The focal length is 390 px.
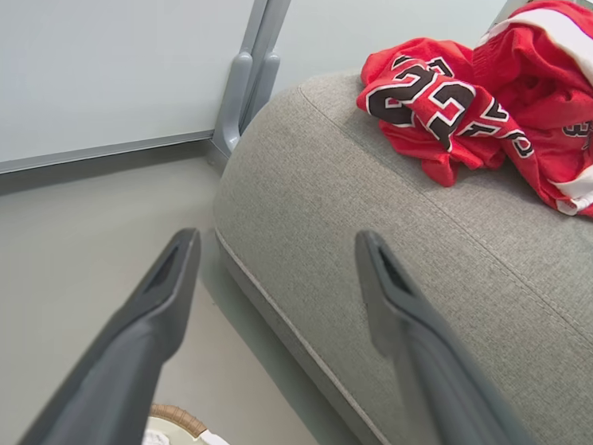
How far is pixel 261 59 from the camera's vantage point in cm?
69.3

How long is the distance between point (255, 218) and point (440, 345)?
378 mm

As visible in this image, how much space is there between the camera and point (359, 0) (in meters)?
0.763

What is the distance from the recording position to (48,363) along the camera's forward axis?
0.416 metres

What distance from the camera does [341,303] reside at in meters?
0.384

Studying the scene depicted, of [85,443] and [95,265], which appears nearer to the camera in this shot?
[85,443]

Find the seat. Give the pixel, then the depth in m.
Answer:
[513,305], 0.308 m

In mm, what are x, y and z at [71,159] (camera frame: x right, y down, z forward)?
(-340, -96, 561)

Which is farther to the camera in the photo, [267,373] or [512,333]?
[267,373]

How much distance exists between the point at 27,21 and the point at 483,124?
47.4cm

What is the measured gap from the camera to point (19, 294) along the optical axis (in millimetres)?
454

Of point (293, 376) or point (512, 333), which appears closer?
point (512, 333)

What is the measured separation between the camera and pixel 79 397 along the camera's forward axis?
0.058m

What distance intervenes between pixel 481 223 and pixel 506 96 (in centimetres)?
11.4

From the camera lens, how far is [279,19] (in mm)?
659

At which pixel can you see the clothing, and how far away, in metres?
[513,107], 0.344 metres

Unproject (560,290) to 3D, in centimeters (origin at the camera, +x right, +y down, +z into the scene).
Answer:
(20.2, 5.2, 30.8)

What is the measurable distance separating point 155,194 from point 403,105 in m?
0.474

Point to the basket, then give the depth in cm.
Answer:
(177, 421), 30.4 cm

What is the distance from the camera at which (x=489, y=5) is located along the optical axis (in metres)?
1.180
